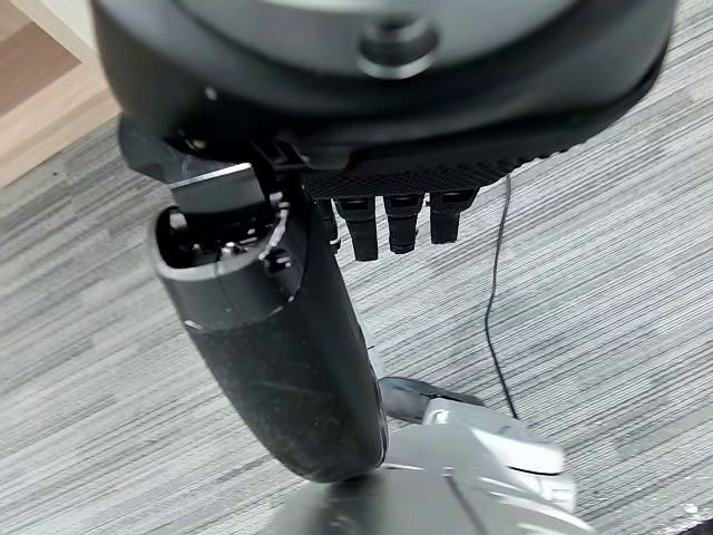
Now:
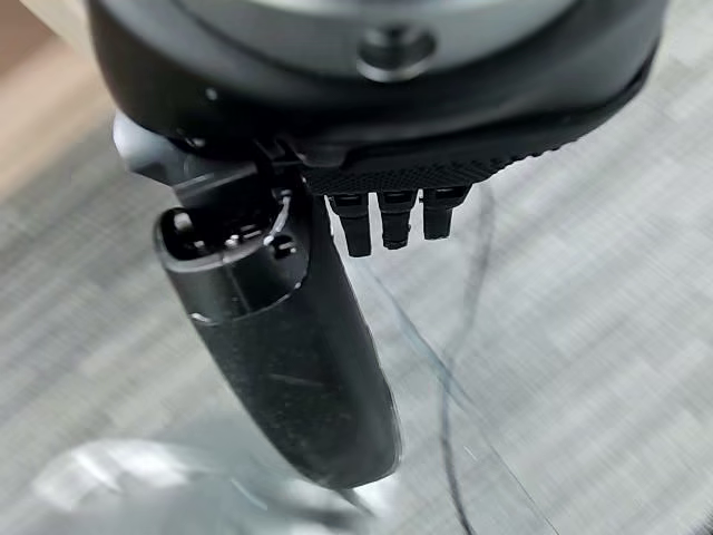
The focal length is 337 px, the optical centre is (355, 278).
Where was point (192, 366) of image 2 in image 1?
[174, 312]
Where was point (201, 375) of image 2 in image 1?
[180, 321]
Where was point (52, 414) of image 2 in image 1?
[64, 329]
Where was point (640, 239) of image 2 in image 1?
[604, 273]
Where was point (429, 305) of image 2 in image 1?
[383, 300]
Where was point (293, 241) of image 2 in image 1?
moved
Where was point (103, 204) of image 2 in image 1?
hidden
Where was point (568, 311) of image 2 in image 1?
[514, 330]
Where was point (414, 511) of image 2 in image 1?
hidden
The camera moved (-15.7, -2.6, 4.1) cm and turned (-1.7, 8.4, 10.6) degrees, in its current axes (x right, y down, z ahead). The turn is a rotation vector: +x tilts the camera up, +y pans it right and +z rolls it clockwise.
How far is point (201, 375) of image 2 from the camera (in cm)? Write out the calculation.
In image 1: (180, 321)
Lens distortion: small
Without the rotation = (180, 321) rotated by (1.7, -8.4, -10.6) degrees = (124, 353)
Parallax in x = 124 - 201 = -77 px
Pixels from centre = 124 - 355 = -231 px
Depth = (focal length · move right - pixels from centre · move ahead) / parallax = (337 · (-15.7) - (-231) · 4.1) / (-77) = (-5290.9 - (-947.1)) / (-77) = -4343.8 / (-77) = 56.4 cm
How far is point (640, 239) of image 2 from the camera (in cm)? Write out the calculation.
In image 1: (604, 273)
Lens distortion: small
Without the rotation = (604, 273) rotated by (1.7, -8.4, -10.6) degrees = (530, 226)
Parallax in x = 530 - 640 = -110 px
Pixels from centre = 530 - 355 = 175 px
Depth = (focal length · move right - pixels from centre · move ahead) / parallax = (337 · (-15.7) - 175 · 4.1) / (-110) = (-5290.9 - 717.5) / (-110) = -6008.4 / (-110) = 54.6 cm
